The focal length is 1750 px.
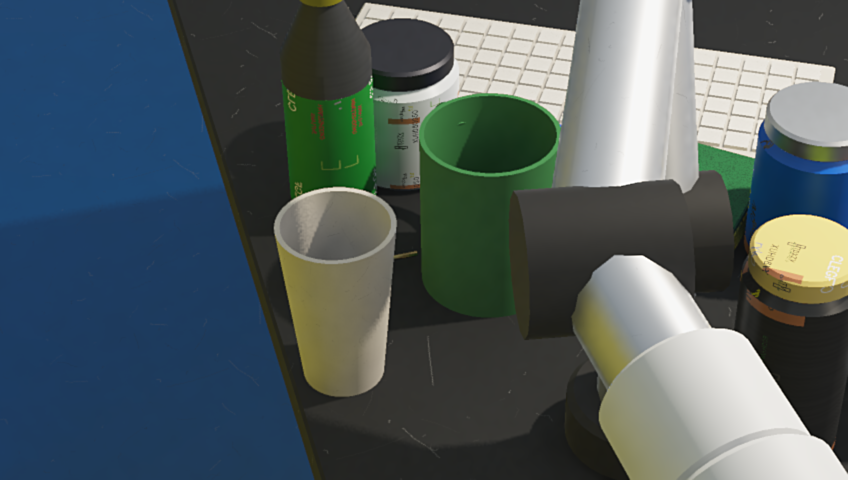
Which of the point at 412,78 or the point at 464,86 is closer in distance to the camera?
the point at 412,78

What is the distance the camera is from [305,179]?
112.5 centimetres

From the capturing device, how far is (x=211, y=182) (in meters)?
2.245

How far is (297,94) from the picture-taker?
42.70 inches

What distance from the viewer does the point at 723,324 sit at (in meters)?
1.074

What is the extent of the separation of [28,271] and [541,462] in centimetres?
125.3

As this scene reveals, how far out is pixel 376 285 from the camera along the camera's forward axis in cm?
97.8

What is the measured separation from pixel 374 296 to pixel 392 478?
10.2 cm

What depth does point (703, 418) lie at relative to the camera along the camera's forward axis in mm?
647

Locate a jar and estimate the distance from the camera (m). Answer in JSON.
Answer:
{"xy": [801, 157], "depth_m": 1.042}

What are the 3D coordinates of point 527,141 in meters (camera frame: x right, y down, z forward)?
(0.064, -0.061, 1.089)

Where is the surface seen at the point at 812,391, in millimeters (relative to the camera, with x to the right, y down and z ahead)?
(207, 81, 932)

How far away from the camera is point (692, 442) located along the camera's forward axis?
64.4cm

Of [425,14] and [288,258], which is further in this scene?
[425,14]

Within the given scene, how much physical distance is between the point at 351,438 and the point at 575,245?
1.083ft

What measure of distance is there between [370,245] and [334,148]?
110 millimetres

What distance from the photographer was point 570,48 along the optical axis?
1286 millimetres

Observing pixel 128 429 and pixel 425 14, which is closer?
pixel 425 14
